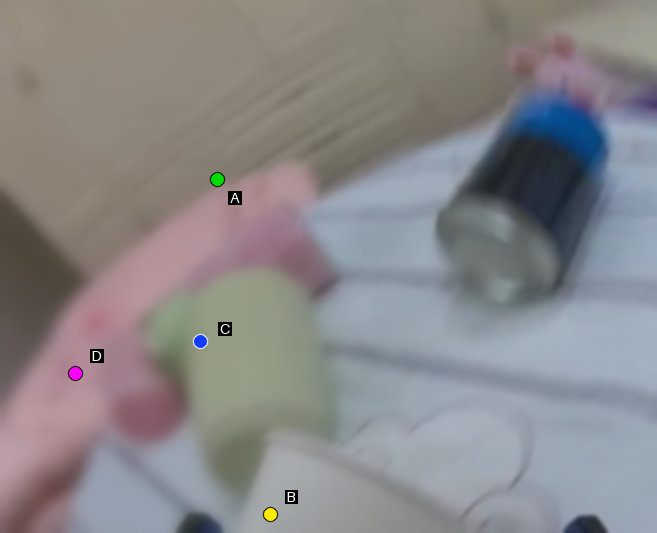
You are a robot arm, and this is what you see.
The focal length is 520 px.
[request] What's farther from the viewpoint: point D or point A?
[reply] point A
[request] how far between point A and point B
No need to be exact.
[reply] 1964 mm
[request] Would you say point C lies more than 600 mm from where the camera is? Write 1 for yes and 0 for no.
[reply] 0
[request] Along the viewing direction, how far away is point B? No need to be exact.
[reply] 140 mm
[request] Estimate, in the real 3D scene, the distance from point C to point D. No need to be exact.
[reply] 932 mm
